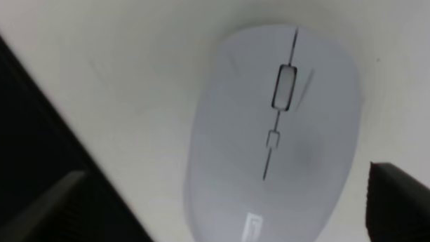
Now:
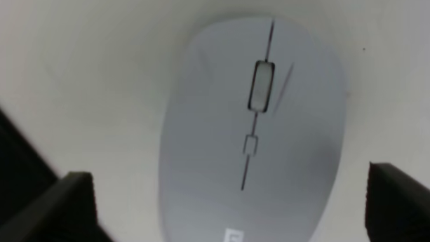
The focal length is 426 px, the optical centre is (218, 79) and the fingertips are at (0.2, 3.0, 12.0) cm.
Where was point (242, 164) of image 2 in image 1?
[264, 156]
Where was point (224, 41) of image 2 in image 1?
[251, 45]
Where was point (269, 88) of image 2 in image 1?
[291, 90]
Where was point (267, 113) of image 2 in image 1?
[289, 111]
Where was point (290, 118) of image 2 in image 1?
[308, 118]
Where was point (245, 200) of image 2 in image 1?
[266, 188]
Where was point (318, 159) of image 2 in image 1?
[332, 157]
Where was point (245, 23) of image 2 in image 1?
[271, 30]
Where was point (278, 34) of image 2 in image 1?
[302, 41]
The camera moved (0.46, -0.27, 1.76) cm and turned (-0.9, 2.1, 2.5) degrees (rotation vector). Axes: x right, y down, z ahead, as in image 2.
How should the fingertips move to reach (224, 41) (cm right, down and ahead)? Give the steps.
Match in image 1: (251, 45)
Lens distortion: small, but the point shifts too little to triangulate reliably
Depth ≈ 15.5 cm
Right of the camera = (x - centre x) · depth / focal length = (224 - 218) · 15.5 / 426 = 0.2 cm
Down from the camera = (y - centre y) · depth / focal length = (41 - 79) · 15.5 / 426 = -1.4 cm
Offset = (right, down, depth) - fingertips = (0.2, -1.4, 15.5) - (0.2, 3.0, 12.0) = (0.0, -4.4, 3.5) cm
Would closing now pinch that exact spot? no
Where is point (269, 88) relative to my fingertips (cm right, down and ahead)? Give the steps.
Match in image 1: (291, 90)
Lens distortion: small
With the camera's turn undone = (291, 90) rotated by (0.9, -2.1, -2.5) degrees = (275, 80)
Disparity in y = 80 - 88 = -8 px, too small to triangulate
Depth ≈ 15.6 cm
Right of the camera = (x - centre x) · depth / focal length = (269 - 218) · 15.6 / 426 = 1.9 cm
Down from the camera = (y - centre y) · depth / focal length = (88 - 79) · 15.6 / 426 = 0.3 cm
Offset = (right, down, depth) - fingertips = (1.9, 0.3, 15.6) - (0.2, 3.0, 12.0) = (1.7, -2.7, 3.6) cm
Would closing now pinch that exact spot? no
